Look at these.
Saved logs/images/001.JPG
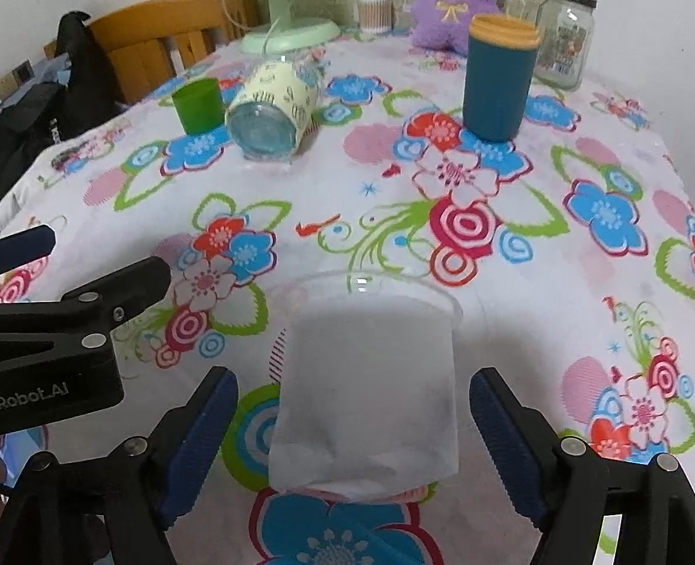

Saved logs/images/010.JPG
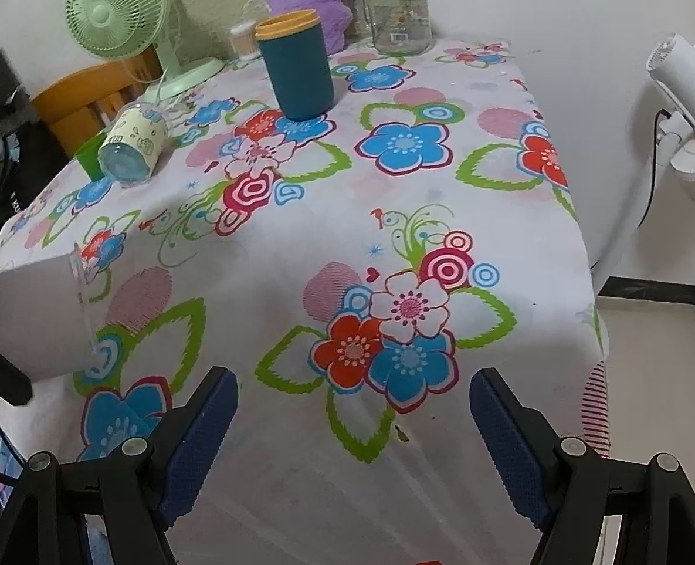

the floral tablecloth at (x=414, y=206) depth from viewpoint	229 millimeters
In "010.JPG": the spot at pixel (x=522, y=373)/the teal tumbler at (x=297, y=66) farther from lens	the teal tumbler at (x=297, y=66)
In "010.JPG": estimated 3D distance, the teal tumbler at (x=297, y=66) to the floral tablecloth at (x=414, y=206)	190 millimeters
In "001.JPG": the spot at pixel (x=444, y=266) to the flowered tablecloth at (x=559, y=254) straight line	83 millimeters
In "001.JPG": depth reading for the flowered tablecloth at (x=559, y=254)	210 millimeters
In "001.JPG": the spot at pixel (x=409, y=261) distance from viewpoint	214 millimeters
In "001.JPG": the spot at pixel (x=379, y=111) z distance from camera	326 millimeters
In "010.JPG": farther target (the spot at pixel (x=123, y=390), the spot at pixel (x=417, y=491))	the spot at pixel (x=123, y=390)
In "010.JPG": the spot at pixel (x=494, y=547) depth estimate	104 millimeters
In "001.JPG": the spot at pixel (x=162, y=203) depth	269 millimeters
